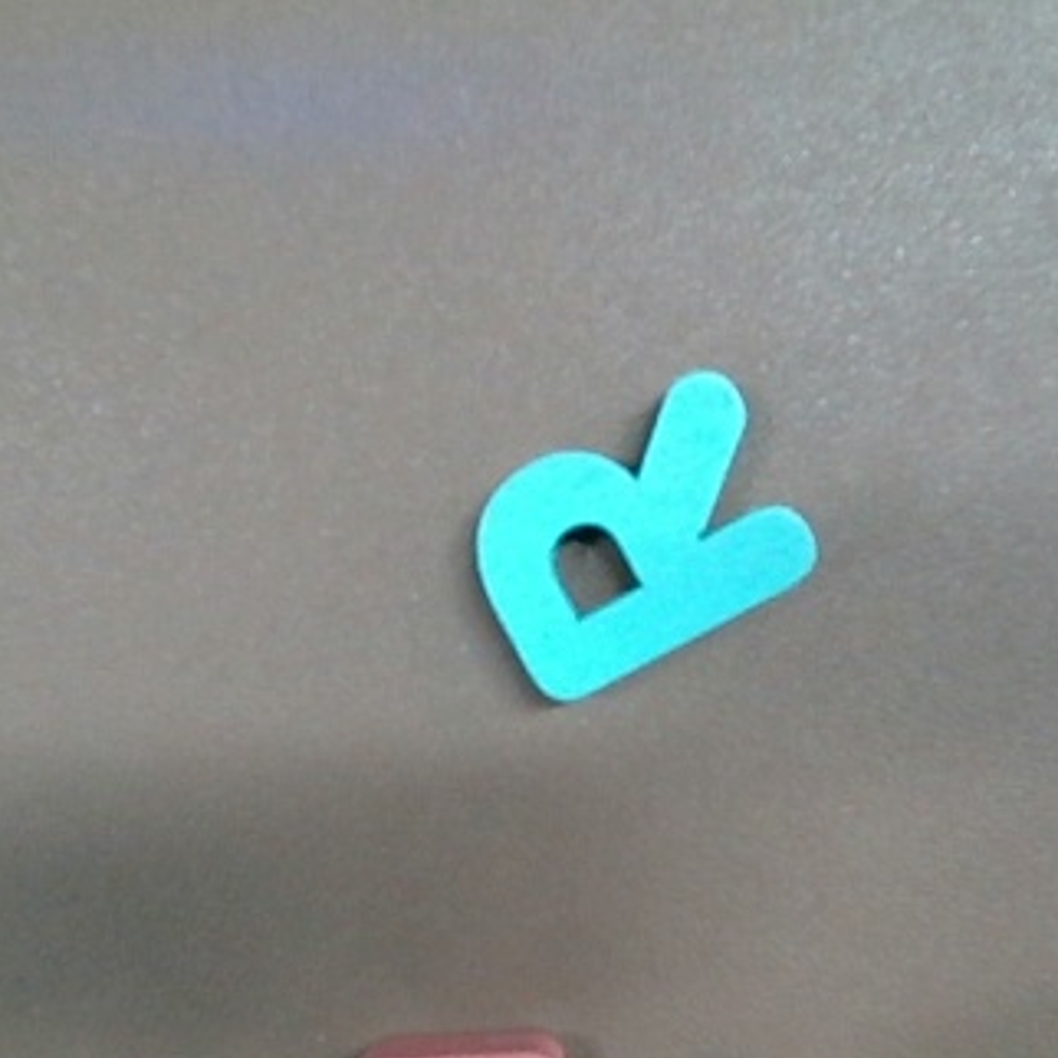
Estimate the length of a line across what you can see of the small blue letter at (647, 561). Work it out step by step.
Physical size ≈ 2.2 cm
Endpoints: (591, 456), (689, 638)
Size in the image = √((689 - 591)² + (638 - 456)²) = 207 px
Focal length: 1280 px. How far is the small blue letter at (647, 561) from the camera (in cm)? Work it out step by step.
Depth = focal length · physical size / size in the image = 1280 · 2.2 / 207 = 13.6 cm
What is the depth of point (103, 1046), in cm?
15.8
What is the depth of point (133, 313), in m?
0.145
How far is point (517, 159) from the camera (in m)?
0.141
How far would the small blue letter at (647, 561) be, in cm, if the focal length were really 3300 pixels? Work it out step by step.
Depth = focal length · physical size / size in the image = 3300 · 2.2 / 207 = 35.1 cm
